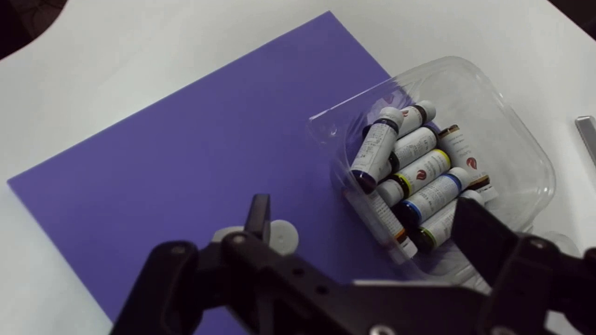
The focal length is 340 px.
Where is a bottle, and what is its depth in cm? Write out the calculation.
Pixel: (369, 164)
Edges: (363, 141), (389, 155)
Size in the image = sqrt((389 - 363)^2 + (155 - 141)^2) = 30 px
Real size ≈ 2.4 cm
Distance from the camera = focal length * real size / size in the image = 340 * 2.4 / 30 = 27.2 cm
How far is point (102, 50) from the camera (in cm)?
28.1
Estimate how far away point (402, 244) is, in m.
0.275
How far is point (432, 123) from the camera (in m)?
0.345
